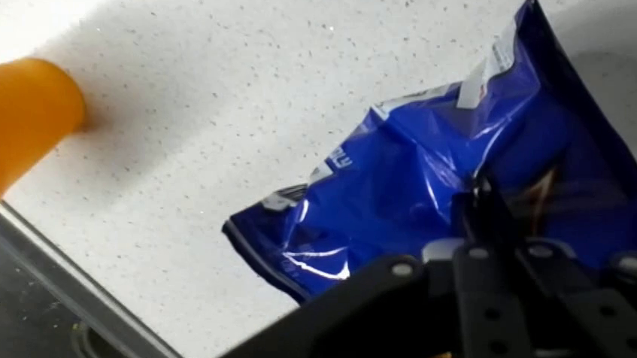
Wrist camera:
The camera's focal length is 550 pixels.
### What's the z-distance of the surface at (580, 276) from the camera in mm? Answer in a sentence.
That's 113 millimetres.

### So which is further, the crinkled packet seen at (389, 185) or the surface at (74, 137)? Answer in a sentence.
The surface at (74, 137) lies farther out.

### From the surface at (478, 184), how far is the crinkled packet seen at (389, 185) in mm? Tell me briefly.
approx 28 millimetres

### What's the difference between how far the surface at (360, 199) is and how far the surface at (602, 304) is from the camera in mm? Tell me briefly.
About 72 millimetres further away.

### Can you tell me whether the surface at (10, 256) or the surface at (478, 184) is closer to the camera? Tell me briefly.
The surface at (478, 184).

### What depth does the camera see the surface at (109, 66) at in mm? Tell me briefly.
Maybe 374 millimetres.

